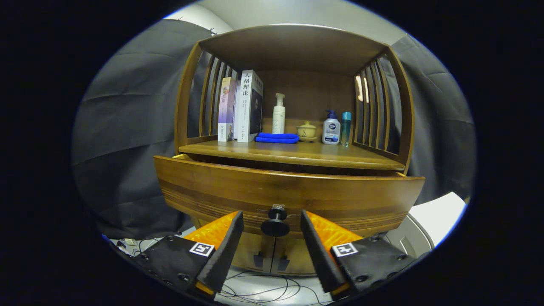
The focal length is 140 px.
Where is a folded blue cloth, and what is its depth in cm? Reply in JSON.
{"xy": [277, 137], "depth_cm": 42.5}
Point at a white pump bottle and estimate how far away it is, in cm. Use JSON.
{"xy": [279, 114], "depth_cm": 46.4}
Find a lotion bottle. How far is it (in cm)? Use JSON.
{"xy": [331, 127], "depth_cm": 44.6}
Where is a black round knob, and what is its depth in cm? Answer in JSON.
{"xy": [275, 225], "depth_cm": 13.6}
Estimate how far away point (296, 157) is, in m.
0.244
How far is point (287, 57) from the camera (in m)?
0.382
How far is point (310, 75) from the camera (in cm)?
49.3
